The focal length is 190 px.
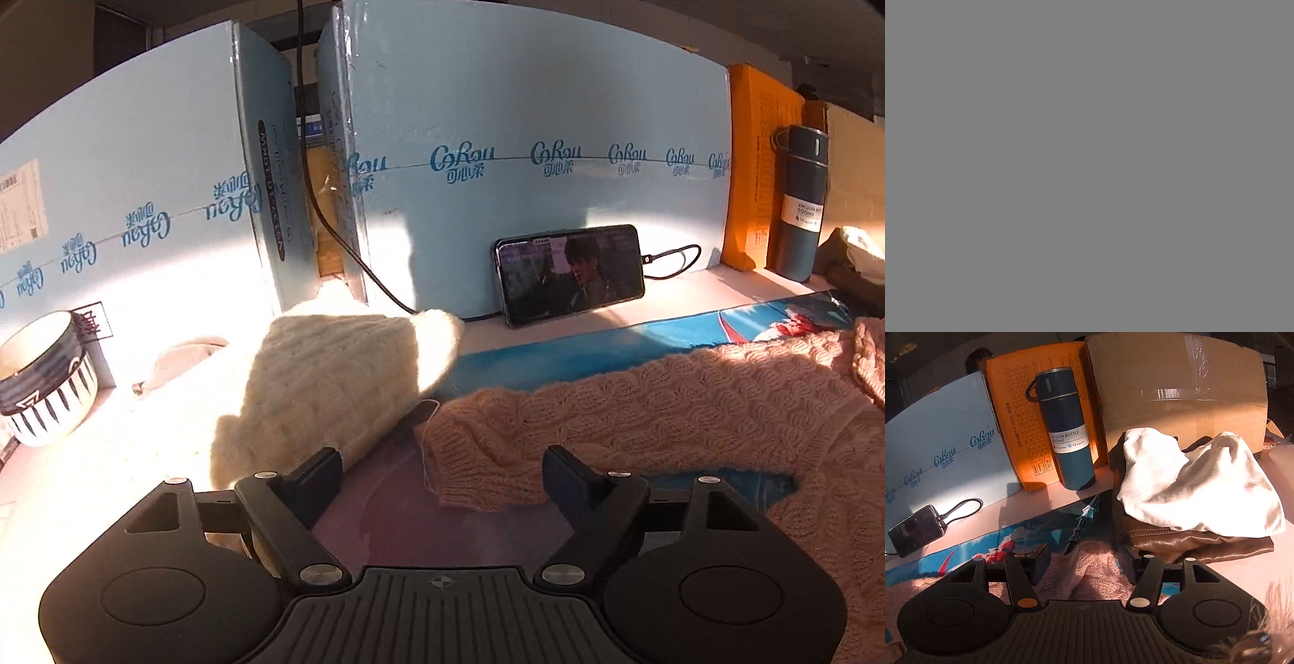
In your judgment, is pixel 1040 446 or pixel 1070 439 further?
pixel 1040 446

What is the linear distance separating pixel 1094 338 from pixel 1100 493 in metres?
0.28

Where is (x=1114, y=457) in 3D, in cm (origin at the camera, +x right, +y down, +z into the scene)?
(6.3, -8.7, 36.5)

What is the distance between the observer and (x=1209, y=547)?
0.17m

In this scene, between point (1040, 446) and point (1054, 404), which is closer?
point (1054, 404)

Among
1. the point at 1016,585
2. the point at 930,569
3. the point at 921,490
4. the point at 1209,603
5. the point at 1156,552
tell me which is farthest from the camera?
the point at 921,490

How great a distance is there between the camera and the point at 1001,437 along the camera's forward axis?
33.9 cm

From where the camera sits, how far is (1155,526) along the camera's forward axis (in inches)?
7.29

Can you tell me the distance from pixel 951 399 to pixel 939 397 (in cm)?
2.7

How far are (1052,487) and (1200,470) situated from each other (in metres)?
0.28

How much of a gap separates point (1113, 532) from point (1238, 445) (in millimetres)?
245

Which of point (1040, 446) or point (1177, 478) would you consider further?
point (1040, 446)

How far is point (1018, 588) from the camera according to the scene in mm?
66

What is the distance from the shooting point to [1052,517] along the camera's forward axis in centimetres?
30.7

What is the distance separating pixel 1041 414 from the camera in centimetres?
32.7

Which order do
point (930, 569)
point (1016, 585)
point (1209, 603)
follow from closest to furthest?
point (1209, 603) → point (1016, 585) → point (930, 569)

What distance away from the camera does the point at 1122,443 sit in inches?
13.28

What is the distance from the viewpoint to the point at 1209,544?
0.17 meters

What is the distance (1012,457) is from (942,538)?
23.3 cm

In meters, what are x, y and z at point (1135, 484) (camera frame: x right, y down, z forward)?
(0.056, -0.019, 0.199)

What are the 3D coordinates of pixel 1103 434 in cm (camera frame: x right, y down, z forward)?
(4.4, -14.2, 38.4)

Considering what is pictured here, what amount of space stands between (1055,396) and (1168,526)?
243 millimetres

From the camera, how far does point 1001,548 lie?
0.27 meters
